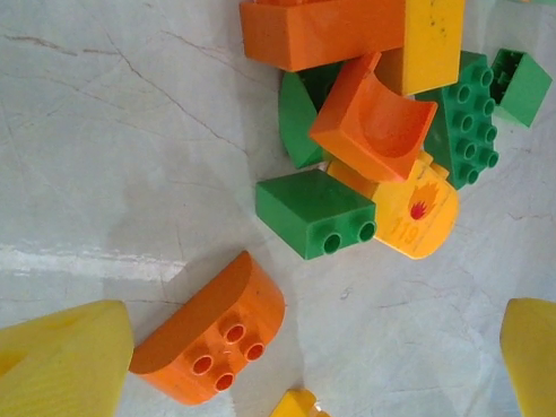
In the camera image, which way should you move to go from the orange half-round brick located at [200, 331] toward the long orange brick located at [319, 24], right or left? Right
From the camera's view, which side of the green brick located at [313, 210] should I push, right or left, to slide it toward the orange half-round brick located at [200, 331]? Right
